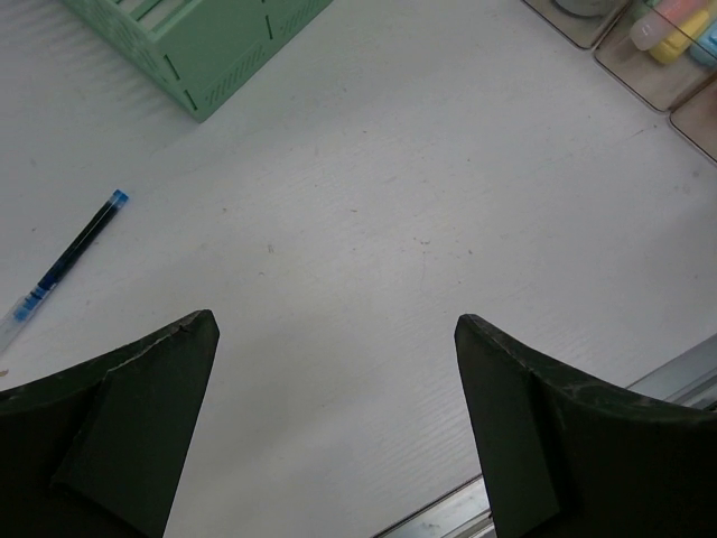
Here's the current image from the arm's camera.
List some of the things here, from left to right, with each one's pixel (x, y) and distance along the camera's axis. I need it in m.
green plastic basket: [201, 53], 0.285 m
clear plastic organizer tray: [664, 50], 0.341 m
yellow highlighter: [680, 39], 0.336 m
clear plastic organizer tray: [696, 119], 0.342 m

